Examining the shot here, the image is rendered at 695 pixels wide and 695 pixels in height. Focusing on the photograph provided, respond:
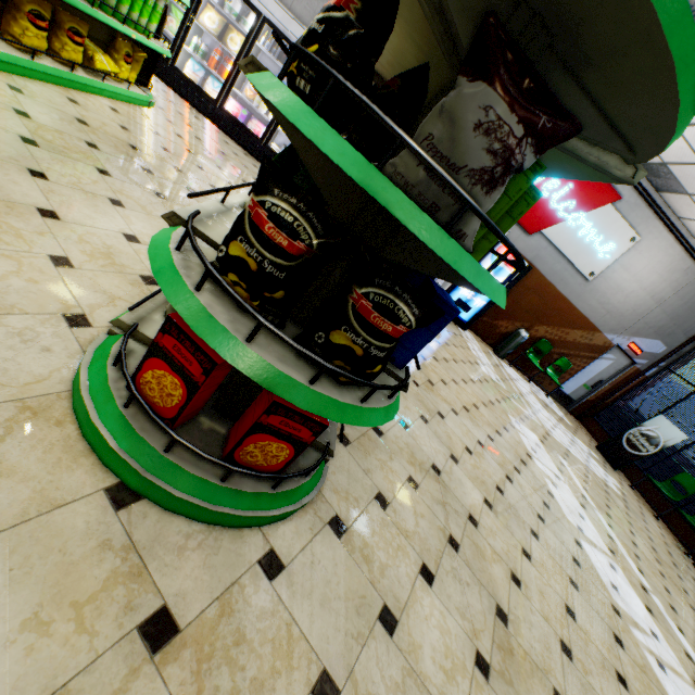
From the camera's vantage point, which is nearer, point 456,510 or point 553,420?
point 456,510

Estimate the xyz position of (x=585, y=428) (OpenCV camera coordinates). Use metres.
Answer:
(7.34, 2.49, 10.70)

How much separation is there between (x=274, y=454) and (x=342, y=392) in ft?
1.47

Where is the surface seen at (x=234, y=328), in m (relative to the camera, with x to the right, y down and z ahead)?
(-0.35, -0.06, 1.06)

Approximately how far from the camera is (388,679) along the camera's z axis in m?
1.38

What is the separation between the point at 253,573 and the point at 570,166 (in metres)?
2.13

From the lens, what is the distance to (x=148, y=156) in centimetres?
356

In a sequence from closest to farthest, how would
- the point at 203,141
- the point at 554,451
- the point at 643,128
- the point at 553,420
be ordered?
the point at 643,128 < the point at 203,141 < the point at 554,451 < the point at 553,420

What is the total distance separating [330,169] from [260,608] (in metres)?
1.55

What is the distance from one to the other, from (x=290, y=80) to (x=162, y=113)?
5196mm

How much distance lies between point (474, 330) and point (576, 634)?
788 centimetres

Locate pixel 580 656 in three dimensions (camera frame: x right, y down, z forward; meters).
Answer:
(1.55, 2.05, 2.31)

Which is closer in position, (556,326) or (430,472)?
(430,472)

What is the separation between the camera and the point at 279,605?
131 centimetres

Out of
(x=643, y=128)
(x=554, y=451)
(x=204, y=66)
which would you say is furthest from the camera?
(x=204, y=66)

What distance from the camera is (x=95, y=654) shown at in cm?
92

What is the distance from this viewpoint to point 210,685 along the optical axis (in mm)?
1027

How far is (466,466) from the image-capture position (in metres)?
3.25

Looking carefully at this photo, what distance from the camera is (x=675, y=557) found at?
245 inches

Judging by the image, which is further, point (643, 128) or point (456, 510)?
point (456, 510)

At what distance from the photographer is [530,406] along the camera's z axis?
7.43 m

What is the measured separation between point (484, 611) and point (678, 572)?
239 inches

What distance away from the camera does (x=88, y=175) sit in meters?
2.58
